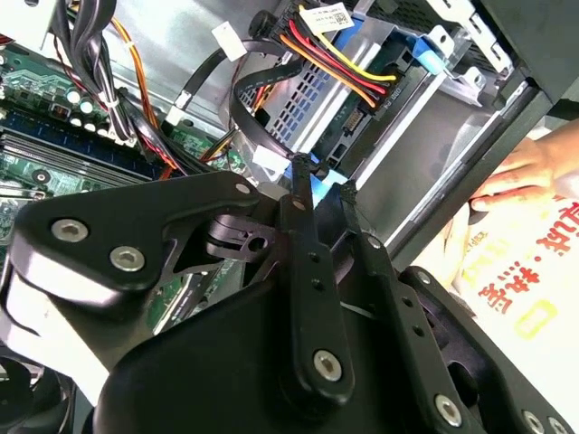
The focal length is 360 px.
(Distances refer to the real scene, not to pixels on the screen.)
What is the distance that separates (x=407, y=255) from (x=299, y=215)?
0.14 metres

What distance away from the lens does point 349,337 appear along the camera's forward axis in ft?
0.27

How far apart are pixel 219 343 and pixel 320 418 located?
0.02 meters

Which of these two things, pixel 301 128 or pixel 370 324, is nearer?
pixel 370 324

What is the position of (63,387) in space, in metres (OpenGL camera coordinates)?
(-0.193, -0.148, -0.305)

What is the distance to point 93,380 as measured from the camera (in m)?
0.06

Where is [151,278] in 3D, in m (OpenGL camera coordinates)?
(-0.026, -0.012, -0.069)

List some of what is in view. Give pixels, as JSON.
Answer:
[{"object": "small blue connector", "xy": [317, 183]}]

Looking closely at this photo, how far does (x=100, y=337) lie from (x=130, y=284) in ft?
0.04

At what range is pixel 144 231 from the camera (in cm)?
7.7

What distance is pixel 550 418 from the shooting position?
0.08 metres

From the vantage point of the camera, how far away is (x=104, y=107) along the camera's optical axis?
213 mm

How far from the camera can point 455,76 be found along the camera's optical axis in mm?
183

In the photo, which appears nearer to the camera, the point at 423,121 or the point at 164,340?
the point at 164,340

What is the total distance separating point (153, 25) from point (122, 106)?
8.5cm

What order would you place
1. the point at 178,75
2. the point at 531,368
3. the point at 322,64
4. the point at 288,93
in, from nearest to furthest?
the point at 322,64
the point at 288,93
the point at 178,75
the point at 531,368

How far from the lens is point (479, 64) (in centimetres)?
18.2

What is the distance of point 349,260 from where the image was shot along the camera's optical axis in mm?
119
